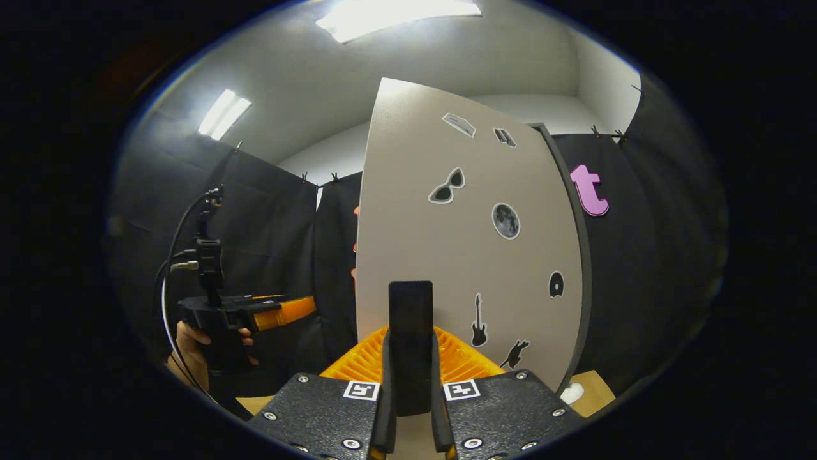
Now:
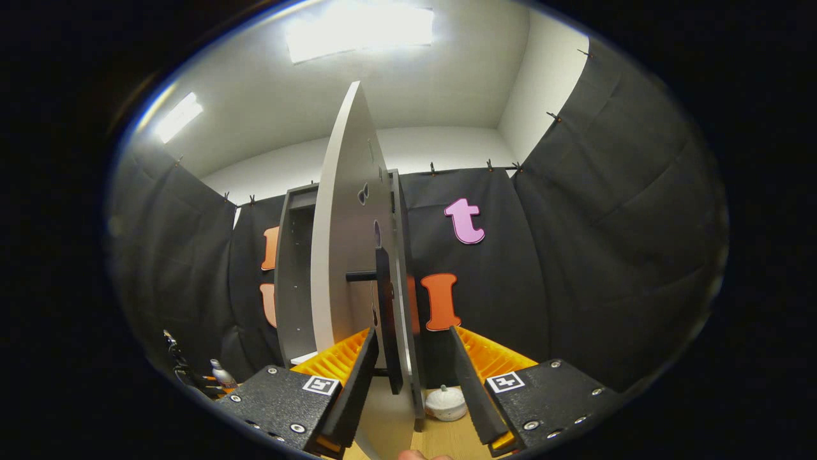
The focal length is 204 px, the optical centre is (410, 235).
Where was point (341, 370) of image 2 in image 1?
on the gripper
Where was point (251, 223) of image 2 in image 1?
[337, 203]
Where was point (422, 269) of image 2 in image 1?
hidden
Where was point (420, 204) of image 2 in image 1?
hidden
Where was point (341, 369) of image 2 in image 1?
on the gripper
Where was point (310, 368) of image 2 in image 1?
on the gripper
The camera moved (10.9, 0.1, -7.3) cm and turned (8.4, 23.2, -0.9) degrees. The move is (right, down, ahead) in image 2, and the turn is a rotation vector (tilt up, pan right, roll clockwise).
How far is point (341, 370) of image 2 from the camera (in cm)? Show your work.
Same point in image 1: it moves with the camera, so can't triangulate
Estimated depth ~ 8.4 cm
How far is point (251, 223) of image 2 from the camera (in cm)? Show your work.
Same point in image 1: (337, 203)
Lens distortion: too large to triangulate
Estimated depth ~ 85.4 cm
